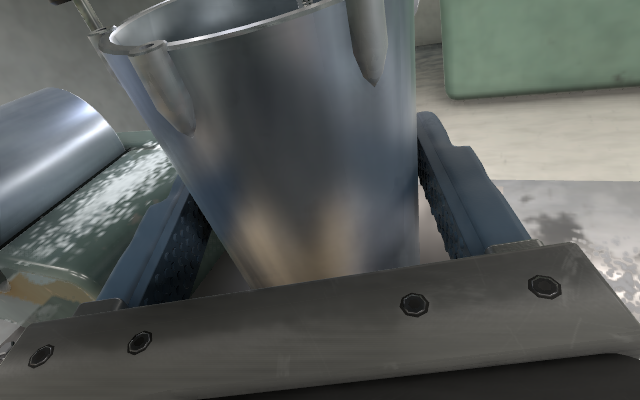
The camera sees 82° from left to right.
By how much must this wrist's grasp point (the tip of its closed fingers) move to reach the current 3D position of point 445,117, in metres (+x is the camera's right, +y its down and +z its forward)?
(0.193, -0.105, 0.398)

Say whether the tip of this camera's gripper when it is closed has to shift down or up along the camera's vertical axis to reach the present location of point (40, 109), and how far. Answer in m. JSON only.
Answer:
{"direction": "up", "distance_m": 0.036}

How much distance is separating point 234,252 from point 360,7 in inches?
3.34

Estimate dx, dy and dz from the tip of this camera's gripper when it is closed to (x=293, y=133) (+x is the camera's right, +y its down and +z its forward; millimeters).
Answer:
(-2, 3, -70)

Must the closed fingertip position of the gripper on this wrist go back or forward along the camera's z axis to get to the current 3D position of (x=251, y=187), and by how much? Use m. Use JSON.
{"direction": "back", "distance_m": 0.059}

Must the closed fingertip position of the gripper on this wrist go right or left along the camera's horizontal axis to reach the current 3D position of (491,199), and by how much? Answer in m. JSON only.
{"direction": "right", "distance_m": 0.049}

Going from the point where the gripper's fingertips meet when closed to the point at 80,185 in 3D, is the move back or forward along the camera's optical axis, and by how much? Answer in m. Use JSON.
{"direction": "forward", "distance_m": 0.070}

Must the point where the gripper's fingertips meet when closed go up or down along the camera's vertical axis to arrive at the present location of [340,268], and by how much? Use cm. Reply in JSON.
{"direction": "down", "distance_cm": 4.0}

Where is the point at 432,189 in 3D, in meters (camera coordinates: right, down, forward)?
(0.035, -0.003, 0.116)

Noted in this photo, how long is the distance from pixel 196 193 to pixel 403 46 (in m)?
0.07

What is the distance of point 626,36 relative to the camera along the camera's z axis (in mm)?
440

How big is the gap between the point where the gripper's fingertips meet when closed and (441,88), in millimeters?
551

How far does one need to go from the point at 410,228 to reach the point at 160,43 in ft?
0.31

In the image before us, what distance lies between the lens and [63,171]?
215 mm

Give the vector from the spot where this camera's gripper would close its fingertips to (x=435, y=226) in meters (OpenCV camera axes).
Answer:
(0.066, 0.032, 0.043)

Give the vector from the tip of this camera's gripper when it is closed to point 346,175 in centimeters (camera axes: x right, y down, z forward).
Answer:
(1.1, 1.2, -5.8)

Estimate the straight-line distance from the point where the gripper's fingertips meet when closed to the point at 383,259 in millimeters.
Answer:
55

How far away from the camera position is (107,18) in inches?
23.65

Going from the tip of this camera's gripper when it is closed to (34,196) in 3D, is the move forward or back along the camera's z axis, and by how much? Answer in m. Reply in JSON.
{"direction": "forward", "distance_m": 0.048}

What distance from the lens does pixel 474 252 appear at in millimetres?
84
